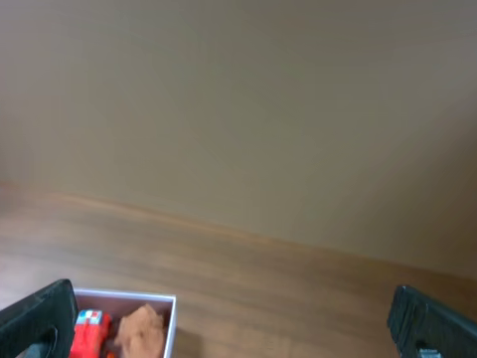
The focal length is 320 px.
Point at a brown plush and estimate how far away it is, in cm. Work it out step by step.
Location: (140, 329)
Edges: (118, 331), (163, 331)
Size in the image = 163 - 118 = 45 px
Actual size ~ 7.4 cm
Distance from the camera = focal length * actual size / size in the image = 320 * 7.4 / 45 = 52.6 cm
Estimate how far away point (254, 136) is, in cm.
73.0
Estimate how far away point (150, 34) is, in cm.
64.8
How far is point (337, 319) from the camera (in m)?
0.693
